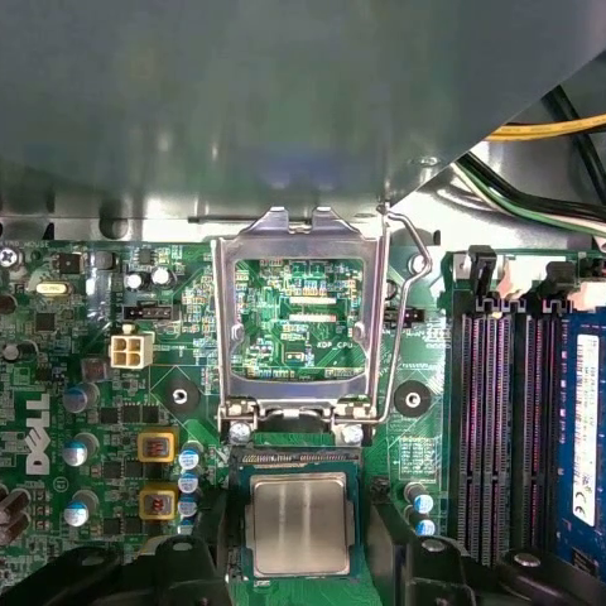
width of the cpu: 1.3 inches.
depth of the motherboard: 6.4 inches.
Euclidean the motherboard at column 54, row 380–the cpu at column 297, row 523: 3.5 inches.
